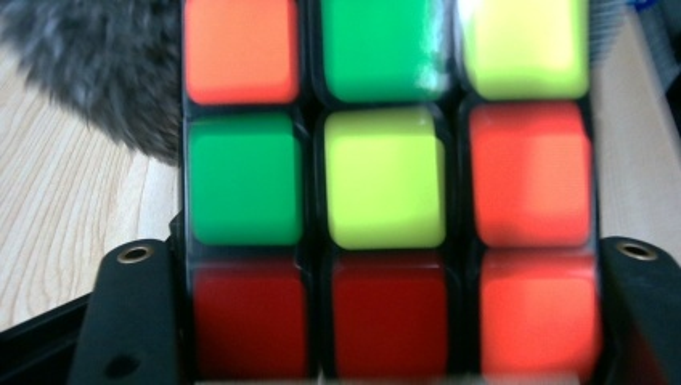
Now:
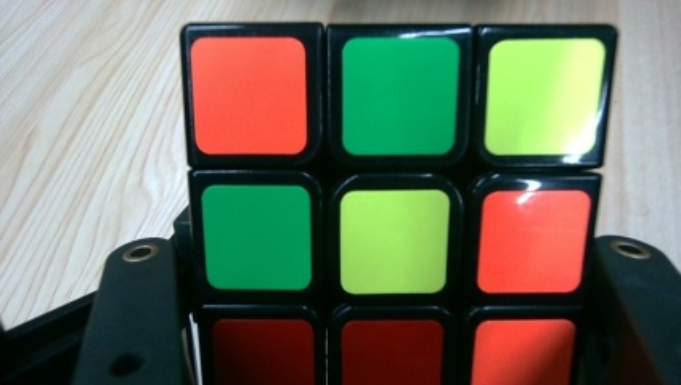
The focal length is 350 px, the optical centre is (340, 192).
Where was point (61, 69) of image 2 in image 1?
out of view
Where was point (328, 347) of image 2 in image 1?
moved
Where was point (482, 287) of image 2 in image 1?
moved
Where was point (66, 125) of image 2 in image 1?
out of view
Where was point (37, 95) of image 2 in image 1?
out of view
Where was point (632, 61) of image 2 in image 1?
hidden
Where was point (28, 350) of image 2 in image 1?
on the gripper
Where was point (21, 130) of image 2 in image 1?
out of view
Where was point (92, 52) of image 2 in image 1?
out of view
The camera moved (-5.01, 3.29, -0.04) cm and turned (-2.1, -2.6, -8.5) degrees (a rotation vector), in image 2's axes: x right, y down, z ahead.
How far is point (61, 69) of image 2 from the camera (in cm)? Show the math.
Same point in image 1: out of view, so can't triangulate
Depth by eye: about 19.0 cm
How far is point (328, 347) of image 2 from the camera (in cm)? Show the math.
Same point in image 1: it moved, so can't triangulate
Depth by eye: about 7.0 cm
